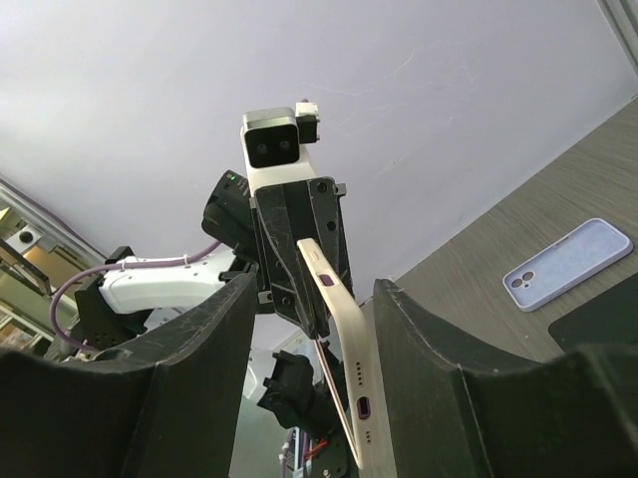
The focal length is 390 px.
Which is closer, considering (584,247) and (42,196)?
(584,247)

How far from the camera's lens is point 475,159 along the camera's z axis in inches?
29.49

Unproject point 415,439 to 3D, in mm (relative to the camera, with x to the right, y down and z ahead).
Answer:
(21, 44, 84)

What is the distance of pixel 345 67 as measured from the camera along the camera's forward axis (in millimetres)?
677

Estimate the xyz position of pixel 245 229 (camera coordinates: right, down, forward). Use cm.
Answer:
(-7.4, -0.9, 38.8)

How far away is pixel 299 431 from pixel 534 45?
2.558ft

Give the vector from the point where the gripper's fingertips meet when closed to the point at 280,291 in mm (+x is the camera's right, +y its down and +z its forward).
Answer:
(-29, 24, 159)

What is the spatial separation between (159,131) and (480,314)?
636mm

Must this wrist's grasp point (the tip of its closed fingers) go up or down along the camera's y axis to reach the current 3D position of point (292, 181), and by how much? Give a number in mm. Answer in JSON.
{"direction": "up", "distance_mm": 64}

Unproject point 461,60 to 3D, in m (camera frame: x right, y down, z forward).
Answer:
(0.244, -0.310, 0.673)

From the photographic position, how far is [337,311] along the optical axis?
0.512ft

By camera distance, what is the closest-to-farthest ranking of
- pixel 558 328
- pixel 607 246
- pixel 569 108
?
pixel 558 328 → pixel 607 246 → pixel 569 108

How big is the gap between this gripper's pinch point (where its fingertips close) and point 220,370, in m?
0.058

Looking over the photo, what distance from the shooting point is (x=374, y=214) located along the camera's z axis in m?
0.799

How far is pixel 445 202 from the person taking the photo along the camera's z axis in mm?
787

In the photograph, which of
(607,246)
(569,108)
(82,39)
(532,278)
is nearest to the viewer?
(607,246)

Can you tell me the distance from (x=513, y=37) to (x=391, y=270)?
490 mm

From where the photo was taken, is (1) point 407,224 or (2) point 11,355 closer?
(2) point 11,355

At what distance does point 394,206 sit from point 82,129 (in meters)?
0.612

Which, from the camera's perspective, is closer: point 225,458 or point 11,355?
point 11,355

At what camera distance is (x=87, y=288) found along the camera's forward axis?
47.3cm

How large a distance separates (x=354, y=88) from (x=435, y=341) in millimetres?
674

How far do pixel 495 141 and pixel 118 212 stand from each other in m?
0.759

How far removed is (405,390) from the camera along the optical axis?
9.4cm

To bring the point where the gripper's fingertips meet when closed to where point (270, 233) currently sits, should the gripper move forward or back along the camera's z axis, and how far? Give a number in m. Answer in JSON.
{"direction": "forward", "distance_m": 0.141}

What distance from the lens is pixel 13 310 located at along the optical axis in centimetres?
321.4

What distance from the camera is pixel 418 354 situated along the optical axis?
82mm
